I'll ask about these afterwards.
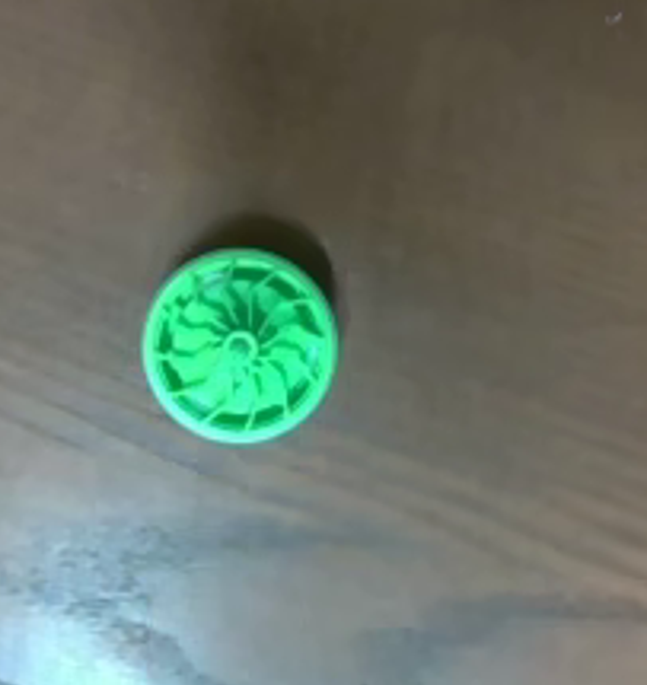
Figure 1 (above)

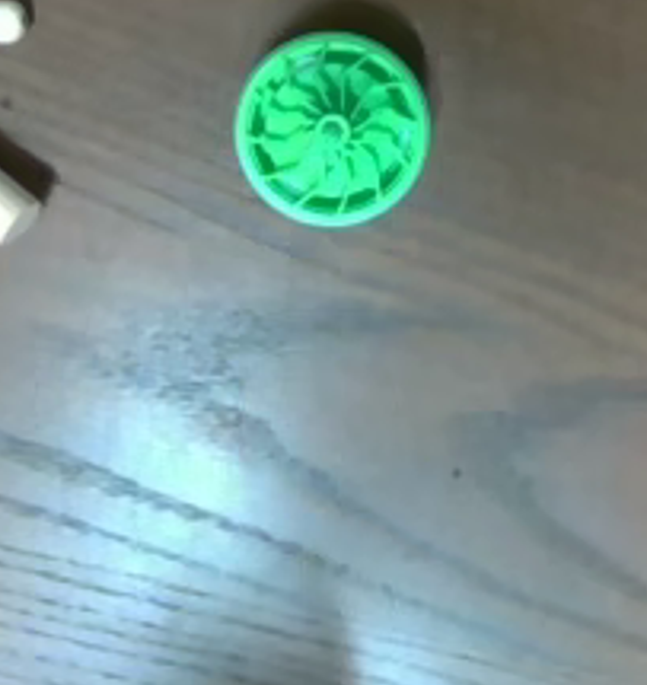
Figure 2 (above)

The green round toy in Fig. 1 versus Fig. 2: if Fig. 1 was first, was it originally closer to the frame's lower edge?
yes
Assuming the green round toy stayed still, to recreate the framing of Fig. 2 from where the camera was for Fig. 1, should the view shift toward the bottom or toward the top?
toward the bottom
